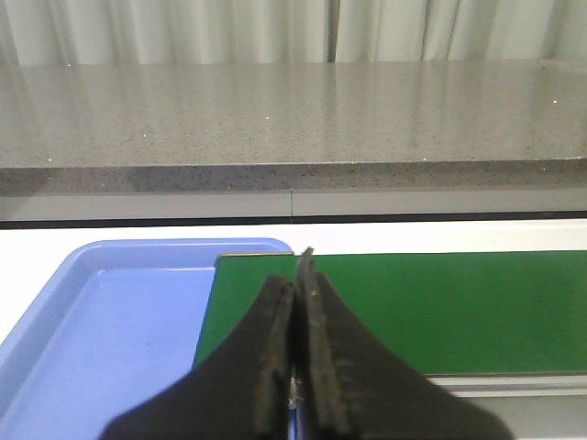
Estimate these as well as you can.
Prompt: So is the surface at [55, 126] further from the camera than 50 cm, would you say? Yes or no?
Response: yes

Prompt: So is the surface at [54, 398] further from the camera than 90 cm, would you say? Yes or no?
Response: no

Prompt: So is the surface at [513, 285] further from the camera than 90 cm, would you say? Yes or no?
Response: no

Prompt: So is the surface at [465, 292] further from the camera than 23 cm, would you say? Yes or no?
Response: yes

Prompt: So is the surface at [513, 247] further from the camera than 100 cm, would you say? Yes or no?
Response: no

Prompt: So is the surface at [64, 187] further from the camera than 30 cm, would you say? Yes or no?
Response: yes

